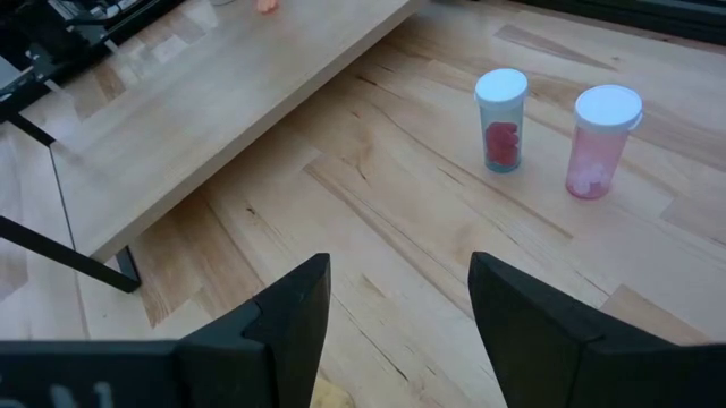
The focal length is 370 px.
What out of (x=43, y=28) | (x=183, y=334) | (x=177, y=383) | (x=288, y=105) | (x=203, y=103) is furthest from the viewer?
(x=43, y=28)

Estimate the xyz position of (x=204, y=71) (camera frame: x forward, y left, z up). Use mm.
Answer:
(350, 157, 126)

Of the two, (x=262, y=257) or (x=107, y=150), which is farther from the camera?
(x=107, y=150)

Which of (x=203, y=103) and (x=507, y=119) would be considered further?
(x=203, y=103)

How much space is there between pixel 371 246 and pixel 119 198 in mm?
196

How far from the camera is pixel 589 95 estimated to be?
0.582 feet

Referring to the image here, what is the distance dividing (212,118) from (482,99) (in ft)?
0.703

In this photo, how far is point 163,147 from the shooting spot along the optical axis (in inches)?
11.71

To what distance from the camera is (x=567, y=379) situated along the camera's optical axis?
2.43 inches

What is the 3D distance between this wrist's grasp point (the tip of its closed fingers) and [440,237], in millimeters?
125

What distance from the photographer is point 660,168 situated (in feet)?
0.695

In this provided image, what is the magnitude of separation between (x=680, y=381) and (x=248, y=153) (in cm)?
32.9

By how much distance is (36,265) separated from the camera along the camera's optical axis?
33.3 cm

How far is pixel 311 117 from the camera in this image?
0.333 m

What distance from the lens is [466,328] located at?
19.5 centimetres

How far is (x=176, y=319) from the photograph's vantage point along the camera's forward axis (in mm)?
252

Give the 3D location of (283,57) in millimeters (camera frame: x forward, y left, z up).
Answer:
(320, 75, 128)

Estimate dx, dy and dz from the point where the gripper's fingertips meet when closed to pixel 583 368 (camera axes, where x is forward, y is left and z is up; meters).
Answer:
(-0.051, -0.023, -0.008)

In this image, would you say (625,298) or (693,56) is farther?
(693,56)

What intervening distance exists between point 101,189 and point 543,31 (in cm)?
38.3

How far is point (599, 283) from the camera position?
188 mm

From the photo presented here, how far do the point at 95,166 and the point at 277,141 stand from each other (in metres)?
0.156

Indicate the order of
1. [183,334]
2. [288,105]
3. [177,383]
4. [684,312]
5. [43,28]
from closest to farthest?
[177,383] → [684,312] → [183,334] → [288,105] → [43,28]

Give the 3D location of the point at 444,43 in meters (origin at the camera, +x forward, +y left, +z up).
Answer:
(0.336, -0.069, 0.147)

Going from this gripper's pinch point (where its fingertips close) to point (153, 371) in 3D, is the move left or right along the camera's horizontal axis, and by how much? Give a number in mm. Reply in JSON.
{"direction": "left", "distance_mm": 32}

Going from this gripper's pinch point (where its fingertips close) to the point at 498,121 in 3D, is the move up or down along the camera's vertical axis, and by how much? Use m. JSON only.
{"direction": "up", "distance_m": 0.064}

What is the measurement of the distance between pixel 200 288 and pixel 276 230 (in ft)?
0.219
